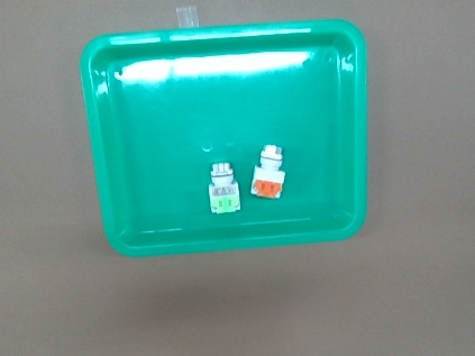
Input: Quick check: the green tray at x=182, y=100 wider than 160 mm? True or false?
Output: true
Input: Give me the range from the camera to the green tray at x=182, y=100. Tell me briefly.
Output: The distance between the lens and the green tray at x=182, y=100 is 536 mm.
